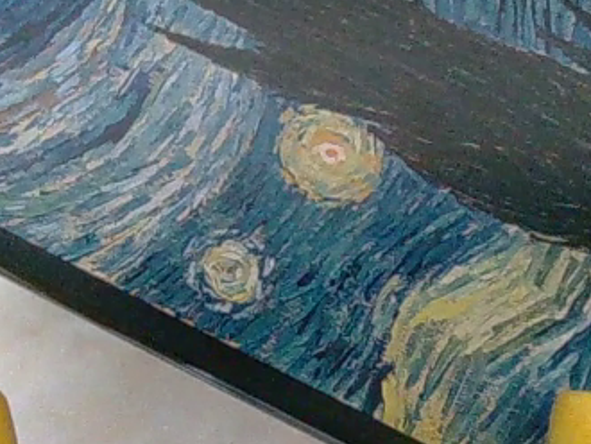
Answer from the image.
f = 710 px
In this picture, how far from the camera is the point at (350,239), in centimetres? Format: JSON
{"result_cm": 9.7}
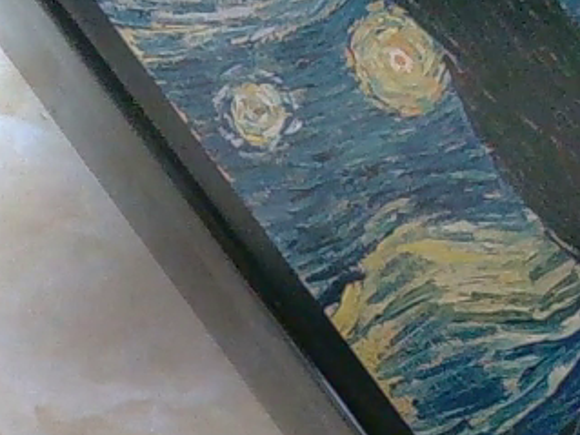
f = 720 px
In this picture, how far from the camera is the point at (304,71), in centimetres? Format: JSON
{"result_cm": 10.4}
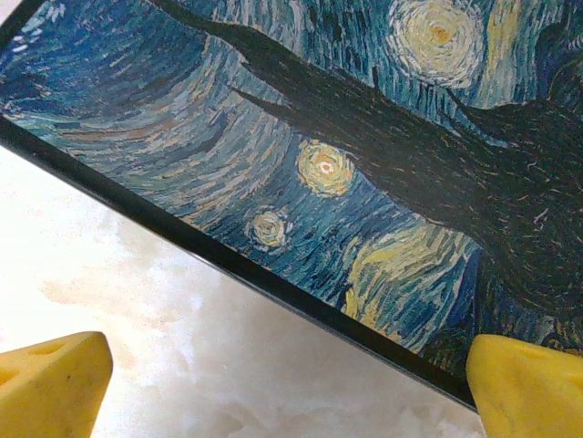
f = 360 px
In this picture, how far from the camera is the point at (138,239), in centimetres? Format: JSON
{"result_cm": 15.8}
